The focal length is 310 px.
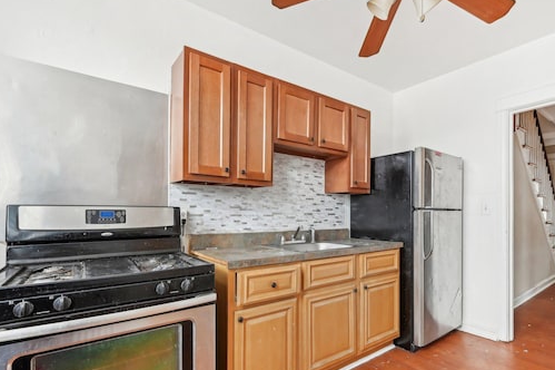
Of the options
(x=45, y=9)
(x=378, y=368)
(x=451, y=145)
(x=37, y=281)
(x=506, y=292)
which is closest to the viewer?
(x=37, y=281)

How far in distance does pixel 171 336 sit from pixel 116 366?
228 mm

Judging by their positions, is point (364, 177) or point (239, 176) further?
point (364, 177)

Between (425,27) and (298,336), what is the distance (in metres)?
2.43

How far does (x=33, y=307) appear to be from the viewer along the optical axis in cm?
111

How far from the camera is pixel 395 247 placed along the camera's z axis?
2410 mm

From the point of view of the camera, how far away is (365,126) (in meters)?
2.73

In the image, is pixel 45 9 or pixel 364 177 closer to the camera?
pixel 45 9

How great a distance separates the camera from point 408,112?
3476 millimetres

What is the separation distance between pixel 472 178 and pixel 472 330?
1430 millimetres

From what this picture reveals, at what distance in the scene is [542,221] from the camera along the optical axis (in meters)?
4.11

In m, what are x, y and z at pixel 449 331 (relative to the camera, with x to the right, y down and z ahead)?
(1.59, 1.35, 2.68)

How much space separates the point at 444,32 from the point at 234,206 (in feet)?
7.02

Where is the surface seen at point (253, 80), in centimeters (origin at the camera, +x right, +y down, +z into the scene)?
(-15, -67, 208)

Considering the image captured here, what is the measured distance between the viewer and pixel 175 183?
2.05 meters

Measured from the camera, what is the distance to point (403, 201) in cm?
249

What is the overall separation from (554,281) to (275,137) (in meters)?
5.17

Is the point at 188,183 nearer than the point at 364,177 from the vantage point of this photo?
Yes

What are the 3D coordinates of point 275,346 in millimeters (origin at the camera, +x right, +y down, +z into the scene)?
(-10, 918, 1717)

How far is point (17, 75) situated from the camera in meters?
1.68

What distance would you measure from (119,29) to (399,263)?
258 cm

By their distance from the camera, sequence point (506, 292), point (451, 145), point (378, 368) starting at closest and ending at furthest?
point (378, 368), point (506, 292), point (451, 145)

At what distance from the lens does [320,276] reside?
1.95 m
